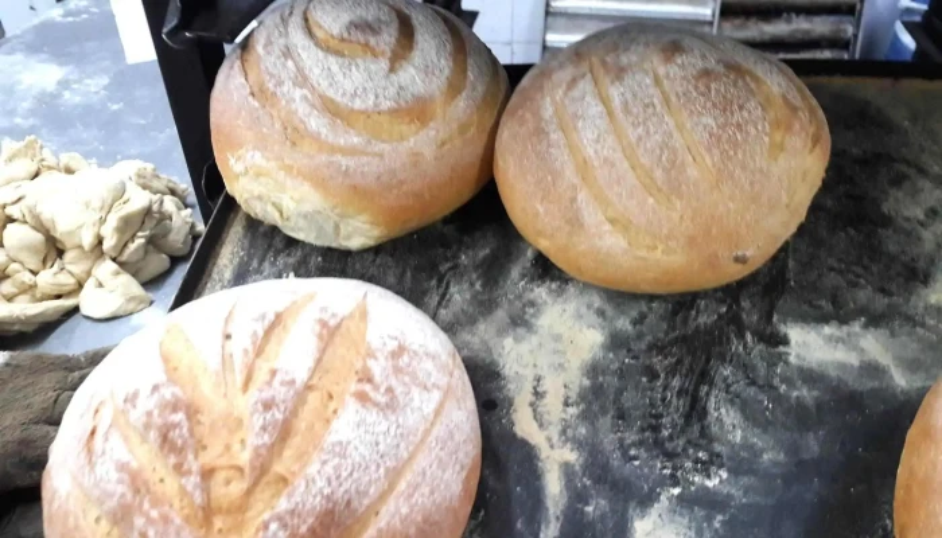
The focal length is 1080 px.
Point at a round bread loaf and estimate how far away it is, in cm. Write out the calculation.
Position in the image: (660, 159)
Edge pixels: (495, 164), (829, 154)
Apparent span = √((829 − 495)² + (164 − 154)²) = 334 px
Actual span ≈ 25.0 cm
Depth = focal length × actual span ÷ apparent span = 1080 × 25.0 ÷ 334 = 80.8 cm
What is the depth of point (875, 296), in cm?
83.7
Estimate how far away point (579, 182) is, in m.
0.806
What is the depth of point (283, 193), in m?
0.845
